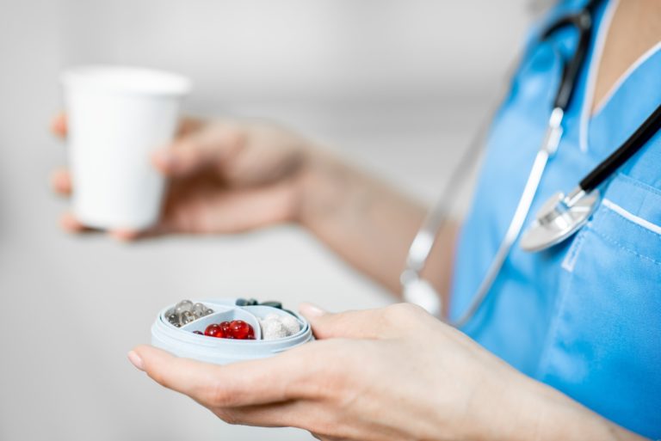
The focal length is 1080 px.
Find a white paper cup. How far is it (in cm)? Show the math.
Position in the image: (120, 141)
Opposite edges: (111, 227), (125, 67)
Apparent size = √((125 − 111)² + (227 − 67)²) = 161 px
Real size ≈ 9.9 cm
Depth = focal length × real size / apparent size = 1080 × 9.9 / 161 = 66.4 cm
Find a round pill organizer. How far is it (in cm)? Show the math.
Position in the image: (219, 345)
Opposite edges: (151, 334), (311, 333)
Apparent size = √((311 − 151)² + (334 − 333)²) = 160 px
Real size ≈ 6.7 cm
Depth = focal length × real size / apparent size = 1080 × 6.7 / 160 = 45.2 cm
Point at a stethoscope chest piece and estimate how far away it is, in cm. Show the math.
Position in the image: (559, 219)
Opposite edges: (522, 248), (597, 191)
Apparent size = √((597 − 522)² + (248 − 191)²) = 94 px
Real size ≈ 4.6 cm
Depth = focal length × real size / apparent size = 1080 × 4.6 / 94 = 52.9 cm
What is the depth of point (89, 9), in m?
0.872
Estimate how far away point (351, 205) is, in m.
0.769
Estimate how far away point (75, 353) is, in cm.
89.3
